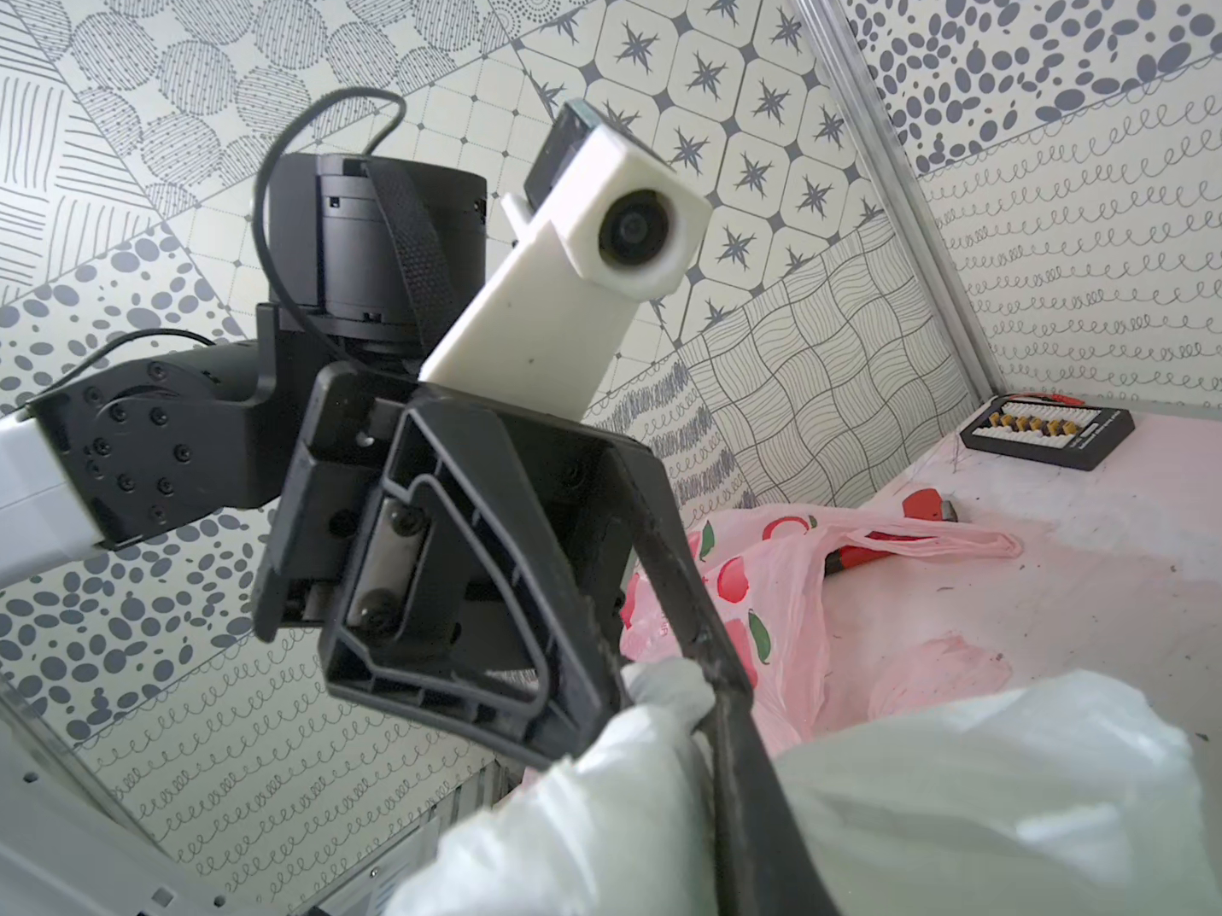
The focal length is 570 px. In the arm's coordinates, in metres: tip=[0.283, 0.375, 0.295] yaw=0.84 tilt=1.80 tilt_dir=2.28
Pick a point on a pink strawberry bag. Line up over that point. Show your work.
Pink strawberry bag: pixel (763, 590)
Where the gripper would land: (684, 726)
Gap right in the image ≈ -0.018 m, ignoring height (the point only appears right of the landing spot because of the viewpoint)
Gap up in the image ≈ 0.318 m
Image right, in the arm's axes = (cos(yaw), sin(yaw)) = (cos(0.84), sin(0.84)) = (0.667, 0.745)
Image up, in the arm's axes = (-sin(yaw), cos(yaw)) = (-0.745, 0.667)
Move = gap right × image right + gap up × image up = -0.018 × (0.667, 0.745) + 0.318 × (-0.745, 0.667) = (-0.249, 0.199) m
Target = tip + move = (0.283, 0.375) + (-0.249, 0.199) = (0.034, 0.574) m
Distance to move = √((-0.249)² + 0.199²) = 0.319 m
Lined up before moving (within 0.02 m)? 0.319 ≥ 0.02, so no
